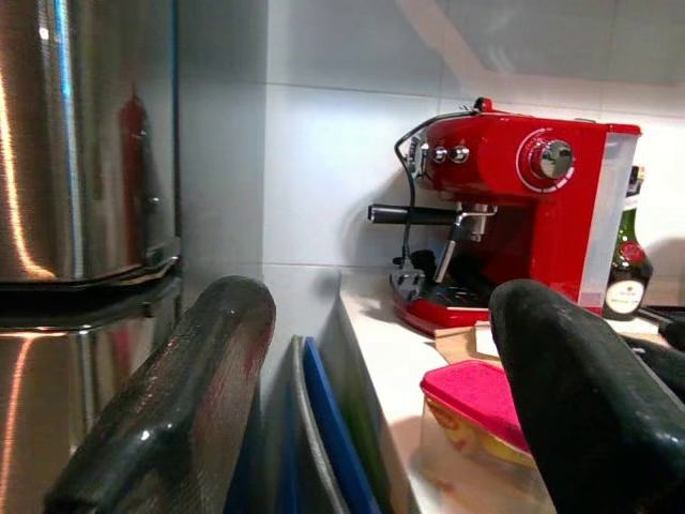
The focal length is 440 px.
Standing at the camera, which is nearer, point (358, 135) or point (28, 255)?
point (28, 255)

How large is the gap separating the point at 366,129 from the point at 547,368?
25.85 inches

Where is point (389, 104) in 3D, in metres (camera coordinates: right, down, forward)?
(0.064, -0.244, 0.691)

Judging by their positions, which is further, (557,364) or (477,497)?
(477,497)

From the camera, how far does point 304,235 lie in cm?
71.3

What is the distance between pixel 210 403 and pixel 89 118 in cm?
9.4

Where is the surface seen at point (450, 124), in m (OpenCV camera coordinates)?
(0.126, -0.165, 0.539)

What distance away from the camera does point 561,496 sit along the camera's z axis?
0.231ft

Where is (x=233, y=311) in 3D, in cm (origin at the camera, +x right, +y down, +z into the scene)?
(-2.1, 1.0, 8.1)

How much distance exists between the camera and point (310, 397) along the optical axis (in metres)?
0.582

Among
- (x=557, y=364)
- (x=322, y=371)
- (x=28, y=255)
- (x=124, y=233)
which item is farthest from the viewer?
(x=322, y=371)

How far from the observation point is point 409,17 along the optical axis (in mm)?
671

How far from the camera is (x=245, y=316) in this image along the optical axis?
0.270ft

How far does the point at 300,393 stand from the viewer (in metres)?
0.553

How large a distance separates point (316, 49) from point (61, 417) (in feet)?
2.132

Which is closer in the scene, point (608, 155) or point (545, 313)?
point (545, 313)

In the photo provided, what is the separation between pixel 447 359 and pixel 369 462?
0.146m

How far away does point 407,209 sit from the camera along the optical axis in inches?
23.18

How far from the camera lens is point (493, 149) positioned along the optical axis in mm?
493

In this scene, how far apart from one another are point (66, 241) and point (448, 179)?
1.569 ft

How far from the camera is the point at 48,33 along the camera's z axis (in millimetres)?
106

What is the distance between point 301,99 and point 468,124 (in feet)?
0.919

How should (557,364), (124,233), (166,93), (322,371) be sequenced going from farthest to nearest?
(322,371) → (166,93) → (124,233) → (557,364)
